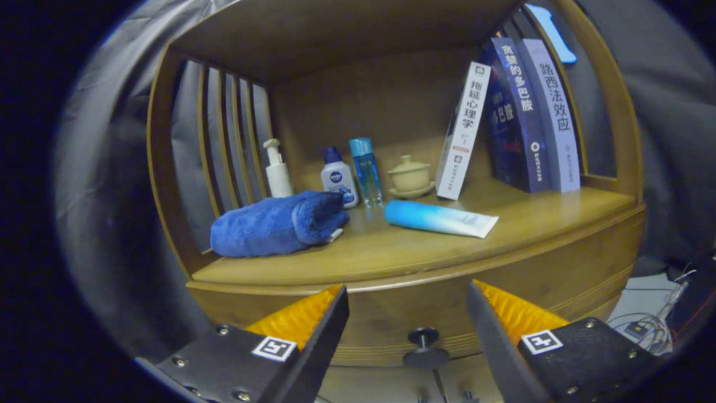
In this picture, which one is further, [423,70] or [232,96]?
[423,70]

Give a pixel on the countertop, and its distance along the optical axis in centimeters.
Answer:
[401,255], 19.4 centimeters

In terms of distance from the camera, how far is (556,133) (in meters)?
0.20

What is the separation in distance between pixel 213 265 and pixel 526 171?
447 millimetres

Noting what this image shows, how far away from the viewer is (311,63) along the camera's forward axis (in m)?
0.43

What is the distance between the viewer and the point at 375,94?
0.47m

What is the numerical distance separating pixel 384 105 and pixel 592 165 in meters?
0.68

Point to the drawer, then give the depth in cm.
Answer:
(437, 304), 16.4 cm

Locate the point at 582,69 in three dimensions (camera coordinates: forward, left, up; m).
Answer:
(0.370, -0.679, 0.500)

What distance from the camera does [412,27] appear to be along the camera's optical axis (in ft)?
1.07

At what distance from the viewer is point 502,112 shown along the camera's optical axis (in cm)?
29.2

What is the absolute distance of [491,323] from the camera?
0.08 meters

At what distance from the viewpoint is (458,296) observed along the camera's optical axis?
0.16 meters

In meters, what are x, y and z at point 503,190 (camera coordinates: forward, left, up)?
(0.310, -0.217, 0.019)

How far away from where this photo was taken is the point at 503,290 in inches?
5.96

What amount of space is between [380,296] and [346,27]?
0.46 metres

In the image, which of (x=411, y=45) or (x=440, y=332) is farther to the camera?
(x=411, y=45)

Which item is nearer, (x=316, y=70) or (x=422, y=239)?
(x=422, y=239)

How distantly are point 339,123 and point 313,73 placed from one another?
164mm
